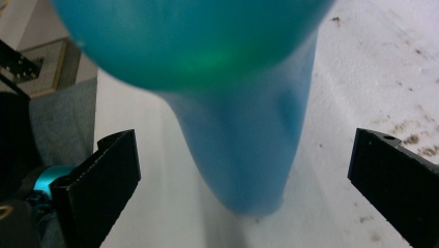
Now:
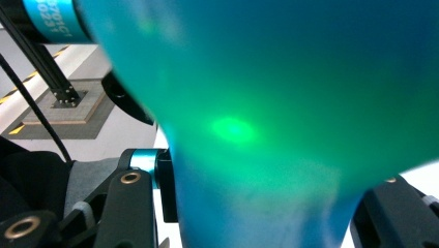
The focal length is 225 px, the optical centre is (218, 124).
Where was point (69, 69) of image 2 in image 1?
[14, 40]
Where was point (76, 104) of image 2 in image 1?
[36, 75]
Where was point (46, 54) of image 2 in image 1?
out of view
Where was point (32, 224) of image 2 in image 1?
on the gripper
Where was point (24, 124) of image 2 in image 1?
out of view
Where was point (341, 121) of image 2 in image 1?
out of view
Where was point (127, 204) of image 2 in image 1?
on the gripper
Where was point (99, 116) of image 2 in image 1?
[67, 80]
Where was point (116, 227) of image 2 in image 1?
on the gripper
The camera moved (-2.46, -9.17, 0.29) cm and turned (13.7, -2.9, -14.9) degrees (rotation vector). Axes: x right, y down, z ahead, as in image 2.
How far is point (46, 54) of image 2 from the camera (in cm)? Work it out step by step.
Same point in image 1: out of view, so can't triangulate
Depth ≈ 122.3 cm
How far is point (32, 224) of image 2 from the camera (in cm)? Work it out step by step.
Same point in image 1: it moves with the camera, so can't triangulate
Depth ≈ 5.3 cm
